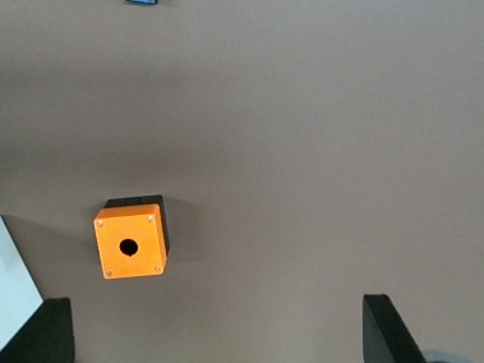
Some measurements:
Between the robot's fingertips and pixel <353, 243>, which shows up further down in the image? The robot's fingertips
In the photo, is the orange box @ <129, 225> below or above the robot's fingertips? Above
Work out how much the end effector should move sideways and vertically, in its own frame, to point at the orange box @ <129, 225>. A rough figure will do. Left 13 cm / down 11 cm
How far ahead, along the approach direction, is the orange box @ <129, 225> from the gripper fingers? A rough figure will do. 41 cm
